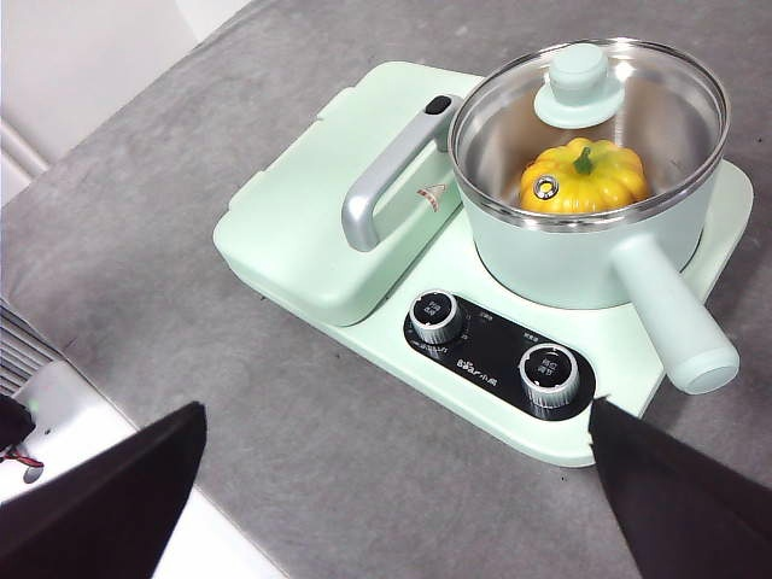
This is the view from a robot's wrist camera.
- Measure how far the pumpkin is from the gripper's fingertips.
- 27.4 centimetres
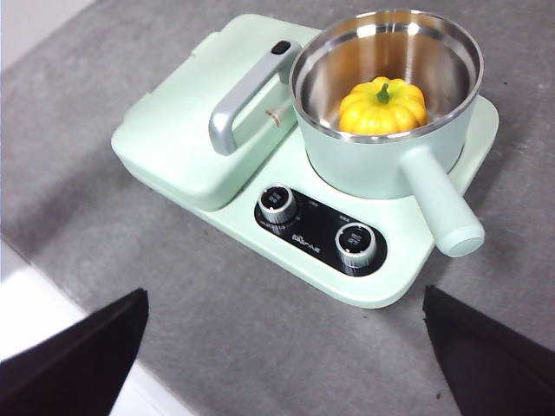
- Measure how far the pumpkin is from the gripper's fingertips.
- 27.1 centimetres
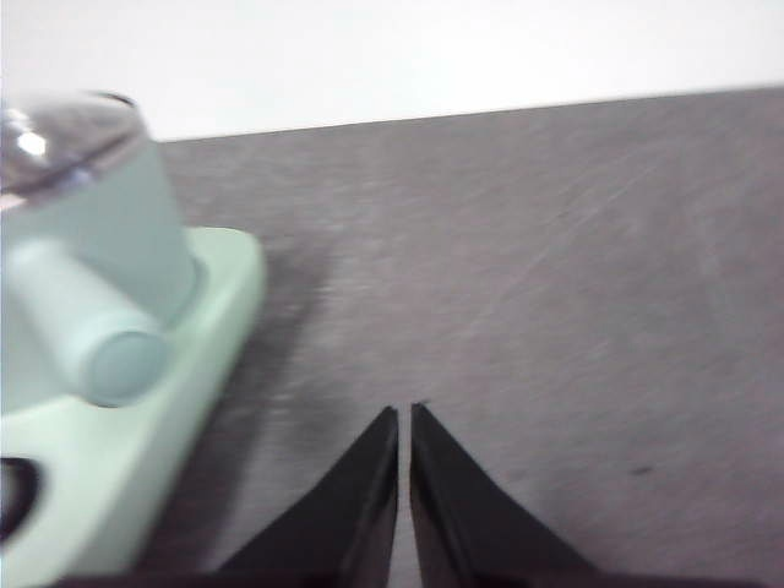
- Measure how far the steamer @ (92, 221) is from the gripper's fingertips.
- 17.4 centimetres
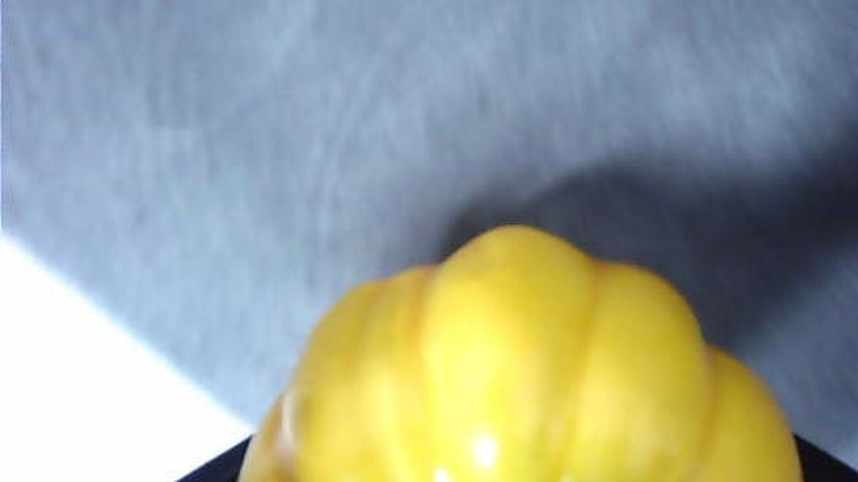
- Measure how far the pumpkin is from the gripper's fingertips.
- 4.4 centimetres
